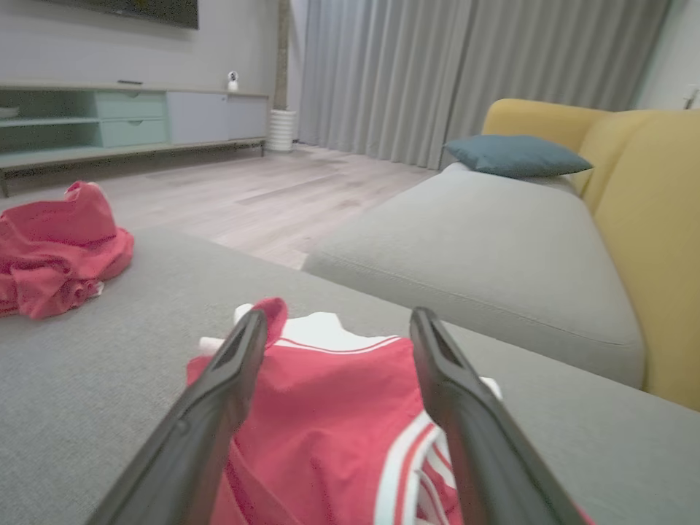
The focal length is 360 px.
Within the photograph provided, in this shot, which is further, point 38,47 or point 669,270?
point 38,47

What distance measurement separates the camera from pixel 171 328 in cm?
31.5

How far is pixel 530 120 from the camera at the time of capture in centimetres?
247.6

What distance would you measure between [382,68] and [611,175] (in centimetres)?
283.8

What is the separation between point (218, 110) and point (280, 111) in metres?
0.845

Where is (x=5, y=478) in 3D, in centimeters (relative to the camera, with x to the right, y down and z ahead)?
(-19.9, 12.4, 18.1)

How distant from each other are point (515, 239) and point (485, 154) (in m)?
0.919

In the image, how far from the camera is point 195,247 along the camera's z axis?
0.518 metres

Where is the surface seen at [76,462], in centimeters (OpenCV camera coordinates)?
(-16.4, 11.9, 19.4)

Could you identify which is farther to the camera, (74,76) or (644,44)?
(644,44)

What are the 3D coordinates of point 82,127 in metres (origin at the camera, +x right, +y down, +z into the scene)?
(-1.448, -0.734, 1.903)

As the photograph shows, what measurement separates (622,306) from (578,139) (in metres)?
2.189

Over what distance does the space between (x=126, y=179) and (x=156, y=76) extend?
2.904 feet

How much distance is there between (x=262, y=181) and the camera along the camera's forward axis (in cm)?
241.7

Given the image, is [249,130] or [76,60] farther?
[249,130]

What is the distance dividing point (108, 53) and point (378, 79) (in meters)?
2.345

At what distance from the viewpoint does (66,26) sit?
1929 millimetres

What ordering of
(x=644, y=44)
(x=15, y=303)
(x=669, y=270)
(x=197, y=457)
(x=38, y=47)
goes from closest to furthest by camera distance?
(x=197, y=457), (x=15, y=303), (x=669, y=270), (x=38, y=47), (x=644, y=44)

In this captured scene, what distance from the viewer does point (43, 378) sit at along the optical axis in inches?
9.76

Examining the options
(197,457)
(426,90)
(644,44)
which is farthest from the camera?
(426,90)

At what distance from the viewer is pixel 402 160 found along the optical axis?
3.786 meters

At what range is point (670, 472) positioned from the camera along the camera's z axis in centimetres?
24.1

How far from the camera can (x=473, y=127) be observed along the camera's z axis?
135.18 inches
